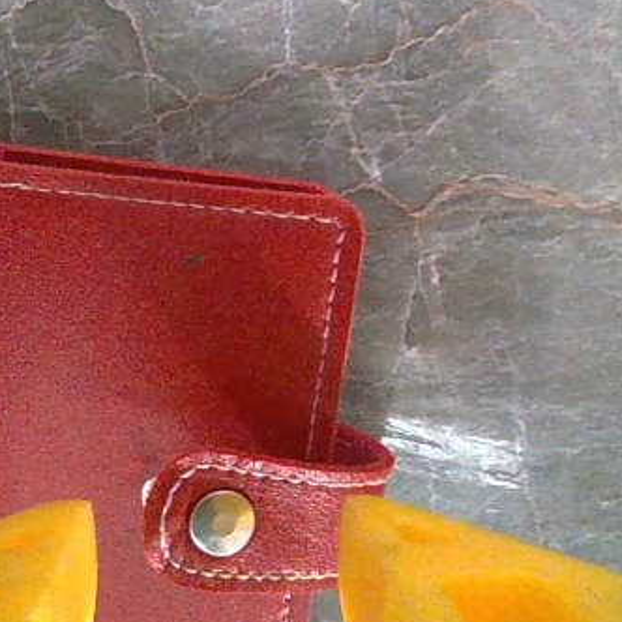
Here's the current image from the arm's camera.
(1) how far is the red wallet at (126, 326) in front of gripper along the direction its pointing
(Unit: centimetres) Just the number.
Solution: 2.4
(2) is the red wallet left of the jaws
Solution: Yes
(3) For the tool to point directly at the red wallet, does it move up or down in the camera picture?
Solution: up
